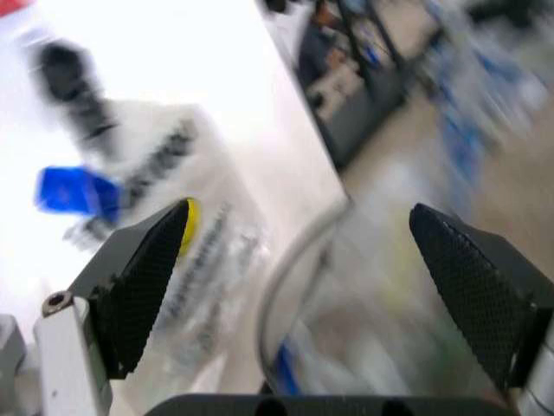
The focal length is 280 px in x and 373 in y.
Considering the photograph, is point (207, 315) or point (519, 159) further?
point (519, 159)

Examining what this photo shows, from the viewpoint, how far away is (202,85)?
56.5 centimetres

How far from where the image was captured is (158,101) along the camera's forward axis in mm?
482

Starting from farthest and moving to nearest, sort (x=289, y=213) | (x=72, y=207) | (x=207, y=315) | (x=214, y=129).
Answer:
(x=289, y=213) → (x=214, y=129) → (x=207, y=315) → (x=72, y=207)

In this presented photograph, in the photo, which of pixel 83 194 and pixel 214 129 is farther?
pixel 214 129

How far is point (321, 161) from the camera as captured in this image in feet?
2.63

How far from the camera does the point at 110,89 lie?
0.45 m

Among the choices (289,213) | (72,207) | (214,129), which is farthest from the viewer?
(289,213)

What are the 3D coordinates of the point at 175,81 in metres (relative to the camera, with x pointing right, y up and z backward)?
(-0.188, 0.182, -0.527)

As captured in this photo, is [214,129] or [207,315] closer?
[207,315]

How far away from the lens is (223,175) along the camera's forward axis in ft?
1.82

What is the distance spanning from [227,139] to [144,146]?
0.17m

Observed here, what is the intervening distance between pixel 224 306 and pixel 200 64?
36.0 cm

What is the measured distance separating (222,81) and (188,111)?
0.12 m

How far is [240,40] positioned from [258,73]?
0.07 m

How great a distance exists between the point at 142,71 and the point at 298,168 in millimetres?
392

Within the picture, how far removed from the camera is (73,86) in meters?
0.41

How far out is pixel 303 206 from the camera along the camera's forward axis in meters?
0.73

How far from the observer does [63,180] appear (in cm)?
37.7

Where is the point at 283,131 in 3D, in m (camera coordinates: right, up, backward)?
(0.020, 0.149, -0.708)

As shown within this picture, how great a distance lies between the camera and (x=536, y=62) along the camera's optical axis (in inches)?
27.38

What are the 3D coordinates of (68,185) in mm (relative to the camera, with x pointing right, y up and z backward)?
(-279, 26, -378)

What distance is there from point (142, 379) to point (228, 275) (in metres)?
0.18
